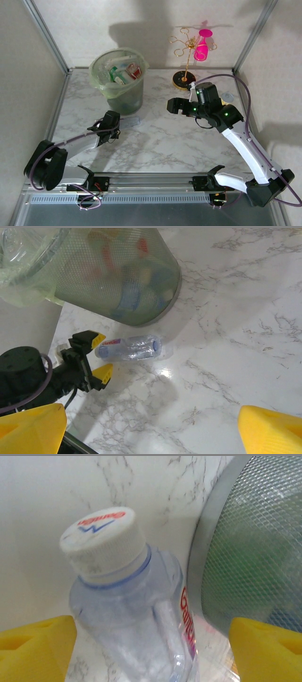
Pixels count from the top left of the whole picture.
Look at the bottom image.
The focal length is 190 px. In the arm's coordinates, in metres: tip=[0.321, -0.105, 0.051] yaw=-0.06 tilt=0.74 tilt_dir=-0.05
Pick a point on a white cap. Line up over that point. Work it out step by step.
White cap: pixel (104, 538)
Going straight down, the gripper lands at: (152, 625)
Gap right in the image ≈ -0.019 m
Gap up in the image ≈ 0.051 m
Image right, in the arm's axes = (cos(yaw), sin(yaw)) = (cos(-0.06), sin(-0.06)) = (0.998, -0.060)
Image up, in the arm's axes = (-sin(yaw), cos(yaw)) = (0.060, 0.998)
Move = gap right × image right + gap up × image up = -0.019 × (0.998, -0.060) + 0.051 × (0.060, 0.998) = (-0.016, 0.052) m
Target = tip + move = (0.321, -0.105) + (-0.016, 0.052) = (0.305, -0.053) m
Length of the move = √((-0.016)² + 0.052²) = 0.054 m
Already lined up (within 0.02 m)? 0.054 ≥ 0.02, so no
